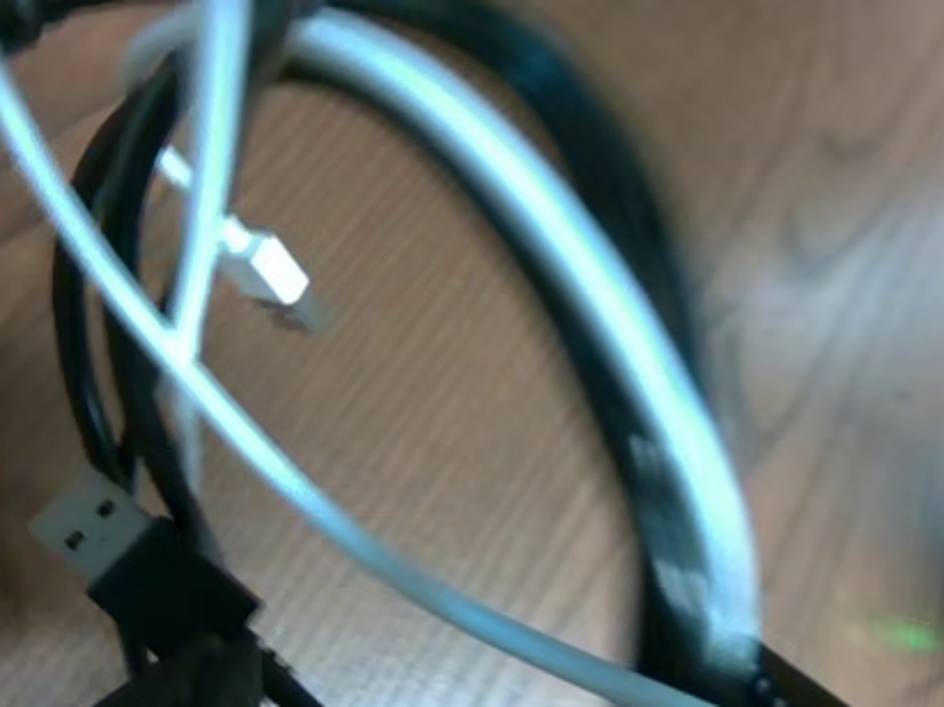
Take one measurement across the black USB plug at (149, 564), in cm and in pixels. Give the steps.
Actual size: about 1.4 cm
Opposite edges: (108, 612), (177, 533)
Apparent size = sqrt((177 - 108)^2 + (612 - 533)^2) = 105 px
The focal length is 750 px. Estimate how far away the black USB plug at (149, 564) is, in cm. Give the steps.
Distance from the camera = focal length * actual size / apparent size = 750 * 1.4 / 105 = 10.0 cm
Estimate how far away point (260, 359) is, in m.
0.205
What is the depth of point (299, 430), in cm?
20.6
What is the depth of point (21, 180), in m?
0.184
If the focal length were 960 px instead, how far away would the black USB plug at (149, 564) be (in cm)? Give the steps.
Distance from the camera = focal length * actual size / apparent size = 960 * 1.4 / 105 = 12.8 cm
